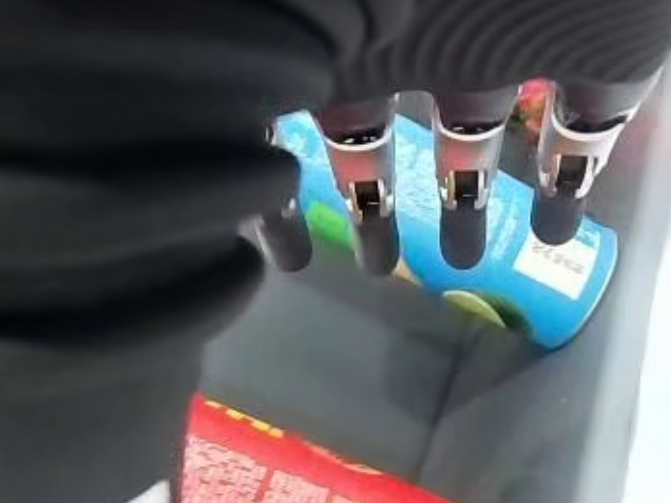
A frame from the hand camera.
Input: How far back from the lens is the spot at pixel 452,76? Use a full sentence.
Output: The spot at pixel 452,76 has a depth from the camera of 0.093 m.
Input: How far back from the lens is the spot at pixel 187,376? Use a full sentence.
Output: The spot at pixel 187,376 has a depth from the camera of 0.064 m.
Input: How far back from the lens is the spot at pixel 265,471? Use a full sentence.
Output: The spot at pixel 265,471 has a depth from the camera of 0.213 m.
